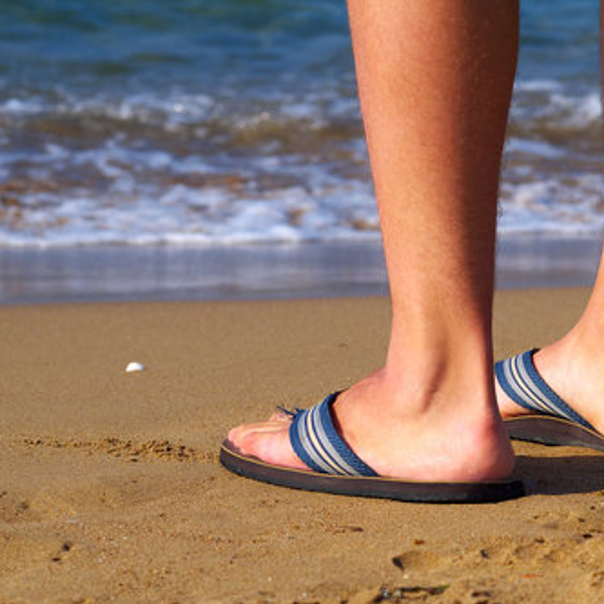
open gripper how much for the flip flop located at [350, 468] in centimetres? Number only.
9
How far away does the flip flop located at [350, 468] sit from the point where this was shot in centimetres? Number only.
161
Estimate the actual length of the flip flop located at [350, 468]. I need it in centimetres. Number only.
26
